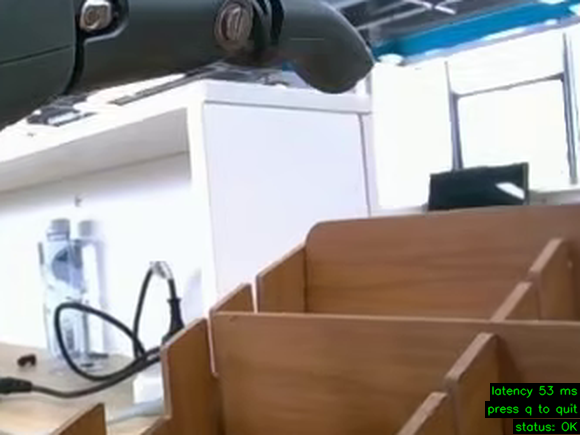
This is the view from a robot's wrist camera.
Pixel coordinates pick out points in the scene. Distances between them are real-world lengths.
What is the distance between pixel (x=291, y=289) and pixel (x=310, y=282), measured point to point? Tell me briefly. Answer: Roughly 0.3 inches.
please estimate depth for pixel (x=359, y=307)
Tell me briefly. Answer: 11.1 inches from the camera.
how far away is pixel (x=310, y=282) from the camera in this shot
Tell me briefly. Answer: 11.5 inches, roughly.
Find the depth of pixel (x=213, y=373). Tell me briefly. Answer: Close to 10.2 inches.
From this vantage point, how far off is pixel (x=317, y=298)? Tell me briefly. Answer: Depth: 11.5 inches.
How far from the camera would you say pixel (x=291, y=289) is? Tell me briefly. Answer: The camera is 11.4 inches from pixel (x=291, y=289).
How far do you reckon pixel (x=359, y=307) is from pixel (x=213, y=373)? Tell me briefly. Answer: It's about 2.4 inches.
